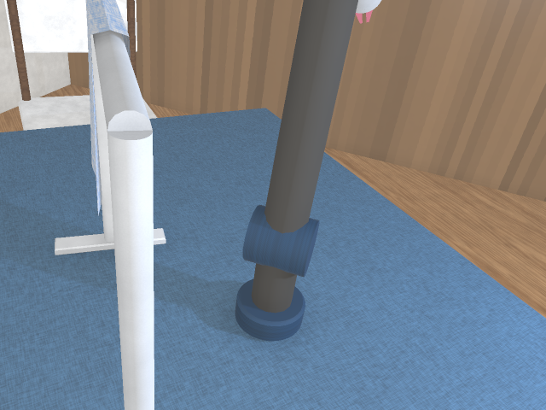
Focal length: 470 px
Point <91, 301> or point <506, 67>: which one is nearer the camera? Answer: Point <91, 301>
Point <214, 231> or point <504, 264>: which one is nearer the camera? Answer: Point <214, 231>
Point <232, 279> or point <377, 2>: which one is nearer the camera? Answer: Point <232, 279>
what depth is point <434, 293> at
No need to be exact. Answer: About 73 centimeters
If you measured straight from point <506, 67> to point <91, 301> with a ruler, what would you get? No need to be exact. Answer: About 233 centimeters
